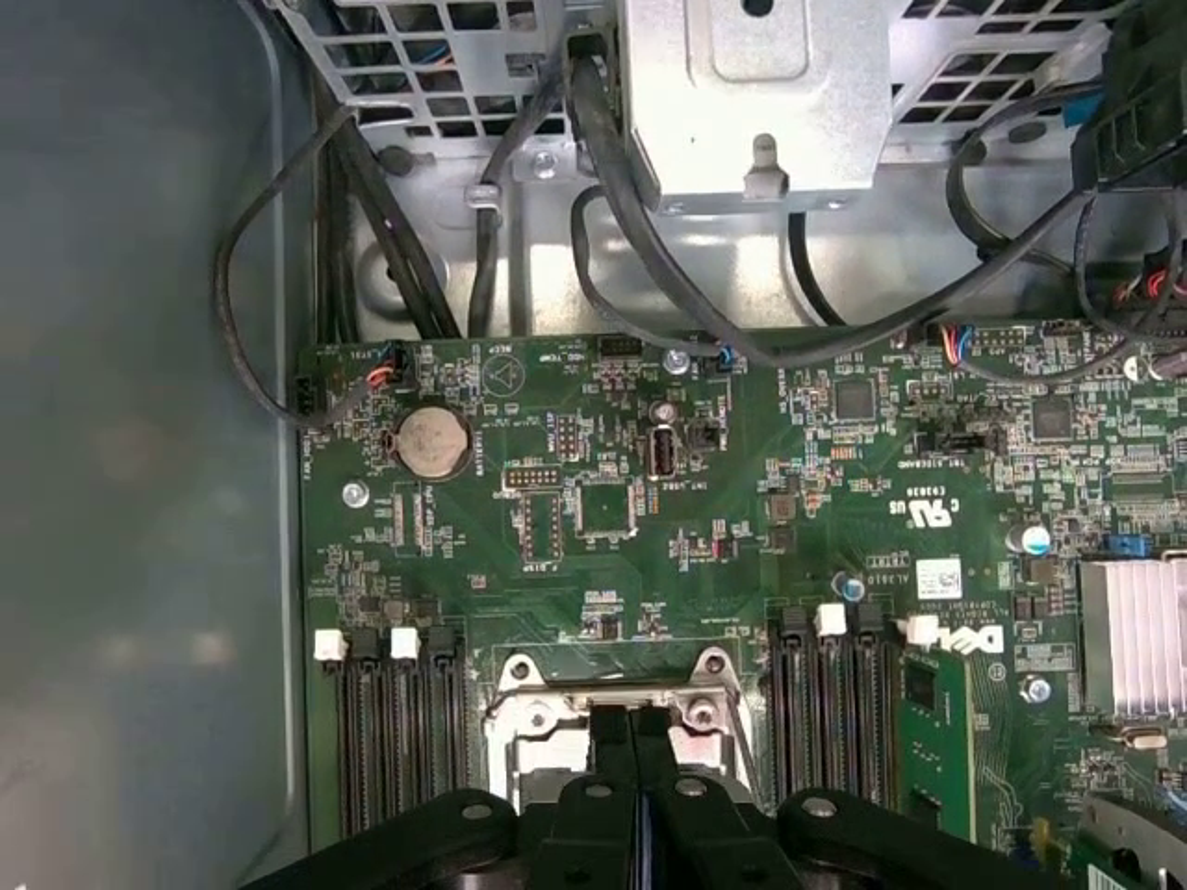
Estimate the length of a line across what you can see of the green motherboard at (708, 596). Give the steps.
Actual size ≈ 22.6 cm
Endpoints: (304, 592), (1081, 601)
Size in the image = √((1081 − 304)² + (601 − 592)²) = 777 px
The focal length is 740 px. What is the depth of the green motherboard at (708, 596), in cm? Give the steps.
Depth = focal length × actual size ÷ size in the image = 740 × 22.6 ÷ 777 = 21.5 cm
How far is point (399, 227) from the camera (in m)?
0.224
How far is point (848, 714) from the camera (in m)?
0.208
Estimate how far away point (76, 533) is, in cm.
12.4
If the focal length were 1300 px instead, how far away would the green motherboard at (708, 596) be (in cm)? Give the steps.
Depth = focal length × actual size ÷ size in the image = 1300 × 22.6 ÷ 777 = 37.8 cm
